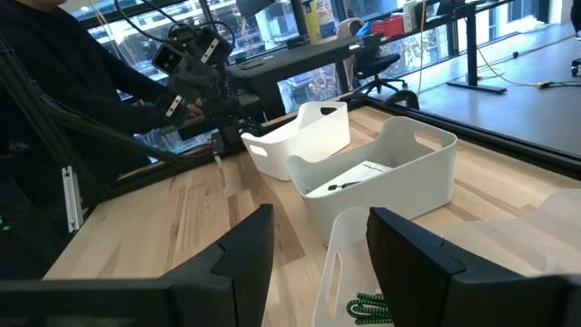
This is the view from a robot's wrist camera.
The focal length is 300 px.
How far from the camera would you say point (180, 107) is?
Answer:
roughly 21.9 in
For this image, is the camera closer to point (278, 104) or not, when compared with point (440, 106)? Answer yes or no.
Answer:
yes
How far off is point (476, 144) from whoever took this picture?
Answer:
roughly 18.3 in
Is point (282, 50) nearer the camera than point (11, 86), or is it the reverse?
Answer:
point (11, 86)
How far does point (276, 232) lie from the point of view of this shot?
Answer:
roughly 16.2 in
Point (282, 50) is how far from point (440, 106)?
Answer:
roughly 89.4 in
